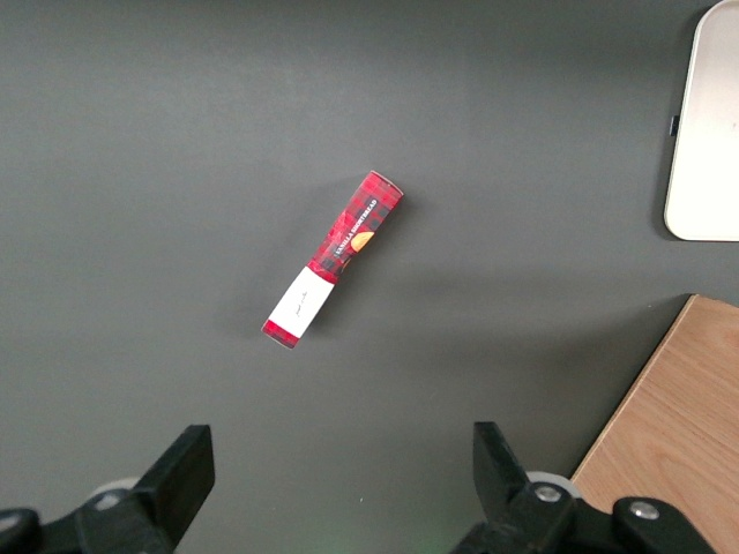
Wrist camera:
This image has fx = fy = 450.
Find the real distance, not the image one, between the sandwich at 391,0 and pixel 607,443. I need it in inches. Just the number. Can't see any sandwich.
